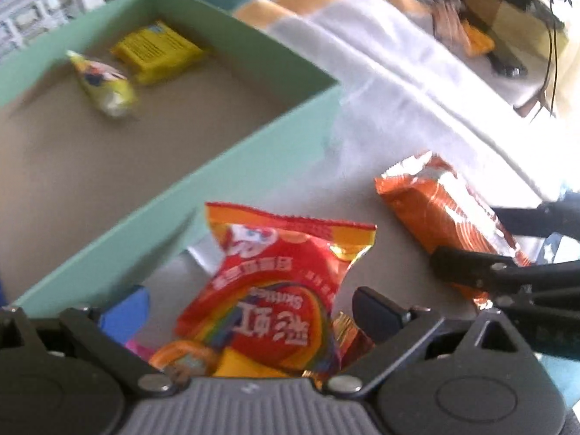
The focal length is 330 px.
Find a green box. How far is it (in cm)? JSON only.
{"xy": [152, 232], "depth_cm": 14.7}
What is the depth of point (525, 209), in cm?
15.1
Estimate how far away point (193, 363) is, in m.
0.138
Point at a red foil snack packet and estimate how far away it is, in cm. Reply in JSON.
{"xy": [266, 305], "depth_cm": 14.4}
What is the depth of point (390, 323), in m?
0.099
